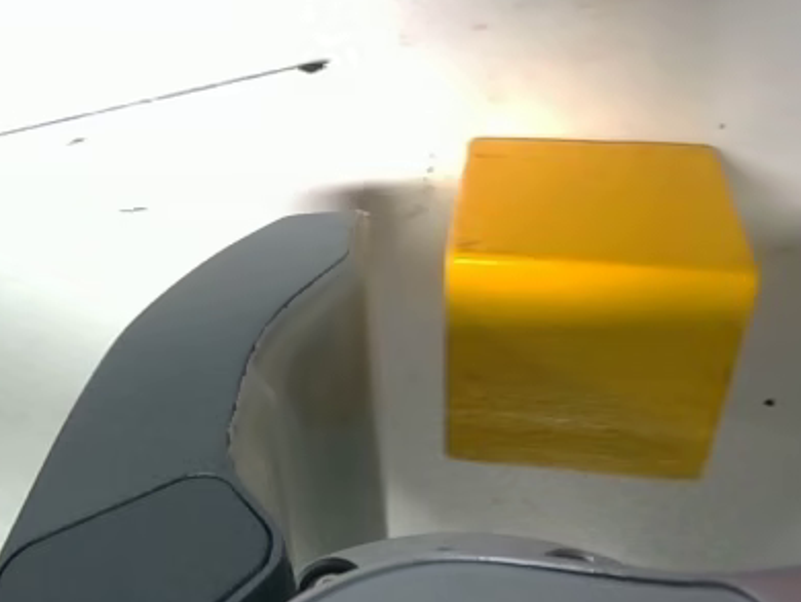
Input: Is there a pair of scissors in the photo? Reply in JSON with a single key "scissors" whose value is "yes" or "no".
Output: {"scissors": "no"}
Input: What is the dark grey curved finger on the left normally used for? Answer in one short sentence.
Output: It is used to grip and hold objects.
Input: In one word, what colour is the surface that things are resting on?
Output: White
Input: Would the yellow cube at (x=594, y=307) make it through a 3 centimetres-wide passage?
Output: no
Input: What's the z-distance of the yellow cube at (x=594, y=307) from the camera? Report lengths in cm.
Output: approx. 11.0 centimetres
